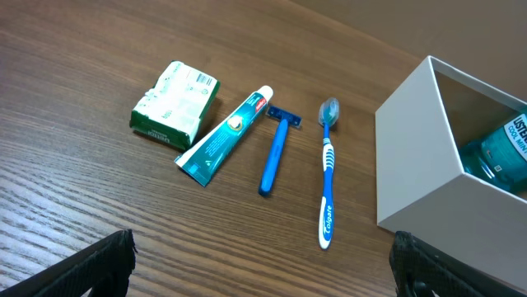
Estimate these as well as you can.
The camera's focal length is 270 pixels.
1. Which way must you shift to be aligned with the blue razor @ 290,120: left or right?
To grasp the blue razor @ 290,120, the jaws have to slide right.
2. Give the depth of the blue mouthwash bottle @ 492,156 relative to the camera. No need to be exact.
In this image, the depth of the blue mouthwash bottle @ 492,156 is roughly 32 cm.
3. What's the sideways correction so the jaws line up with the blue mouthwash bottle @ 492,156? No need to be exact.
The side-to-side move that centers the gripper on the blue mouthwash bottle @ 492,156 is 28 cm to the right.
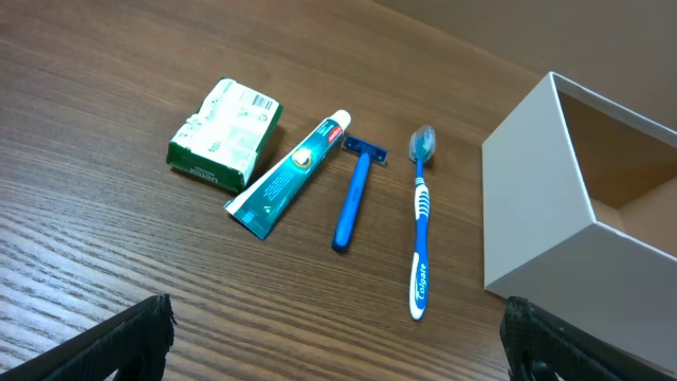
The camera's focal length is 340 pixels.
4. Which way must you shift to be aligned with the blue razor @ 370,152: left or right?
To grasp the blue razor @ 370,152, the jaws have to slide right.
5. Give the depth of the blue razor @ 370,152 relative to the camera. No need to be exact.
In this image, the depth of the blue razor @ 370,152 is roughly 31 cm.
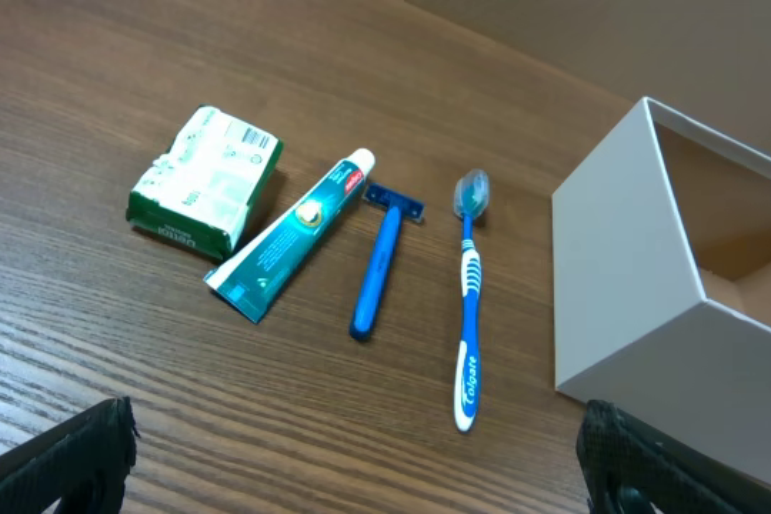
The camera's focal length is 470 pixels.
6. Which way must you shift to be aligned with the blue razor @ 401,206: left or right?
To grasp the blue razor @ 401,206, the jaws have to slide right.
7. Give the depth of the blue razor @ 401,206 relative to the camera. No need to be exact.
In this image, the depth of the blue razor @ 401,206 is roughly 31 cm.
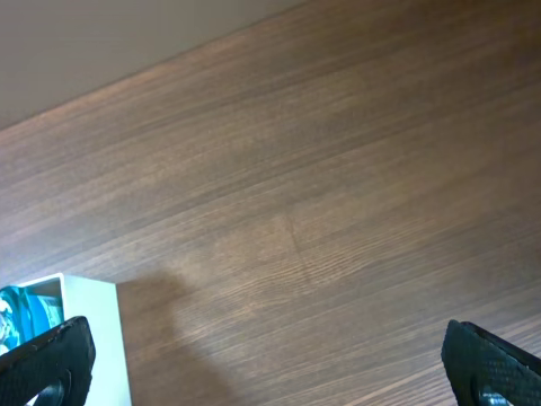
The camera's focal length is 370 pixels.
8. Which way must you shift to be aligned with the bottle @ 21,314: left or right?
To grasp the bottle @ 21,314, the jaws have to slide left.
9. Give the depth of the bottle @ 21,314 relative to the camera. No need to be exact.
In this image, the depth of the bottle @ 21,314 is roughly 31 cm.
